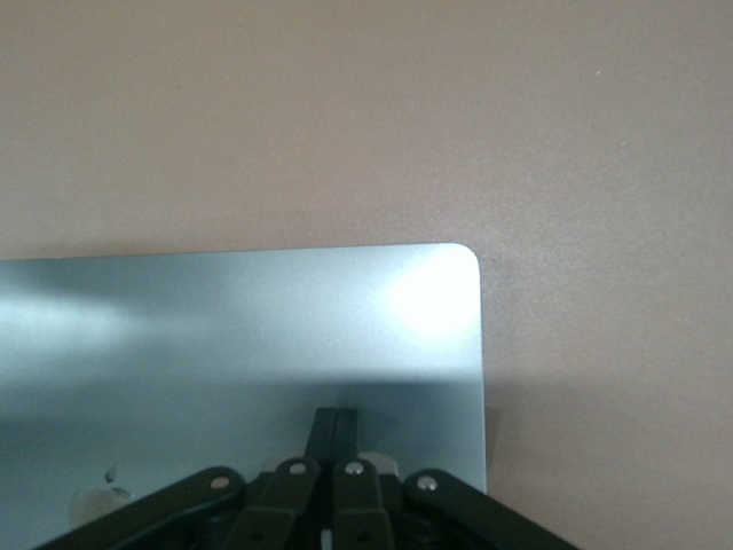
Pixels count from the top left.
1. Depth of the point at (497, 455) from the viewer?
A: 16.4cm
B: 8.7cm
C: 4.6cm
A
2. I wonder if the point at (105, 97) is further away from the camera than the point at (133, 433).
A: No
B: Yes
B
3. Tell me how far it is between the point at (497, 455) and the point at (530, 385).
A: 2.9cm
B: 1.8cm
A
